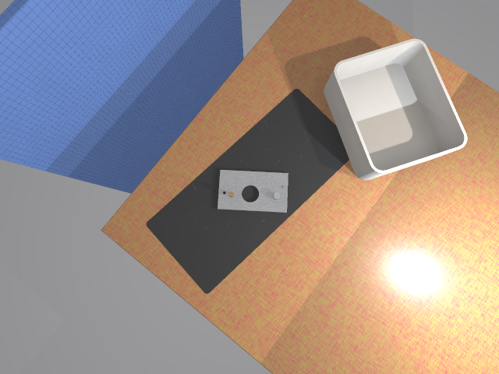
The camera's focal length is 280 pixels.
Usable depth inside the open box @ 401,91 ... 8.4 cm
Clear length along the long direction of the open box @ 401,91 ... 25.2 cm
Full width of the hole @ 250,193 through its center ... 4.1 cm
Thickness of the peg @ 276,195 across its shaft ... 1.6 cm
